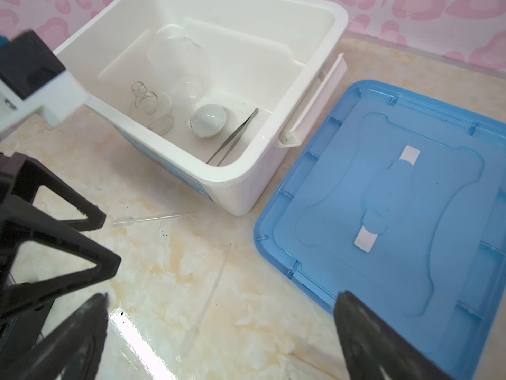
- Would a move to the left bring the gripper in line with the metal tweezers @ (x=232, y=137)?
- no
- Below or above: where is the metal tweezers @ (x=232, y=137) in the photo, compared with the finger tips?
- above
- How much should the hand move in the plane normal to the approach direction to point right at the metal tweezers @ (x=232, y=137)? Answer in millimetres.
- 26 mm to the right, 42 mm down
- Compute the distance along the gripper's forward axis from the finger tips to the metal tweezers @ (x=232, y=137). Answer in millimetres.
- roughly 323 mm
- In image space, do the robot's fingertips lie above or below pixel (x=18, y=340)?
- above
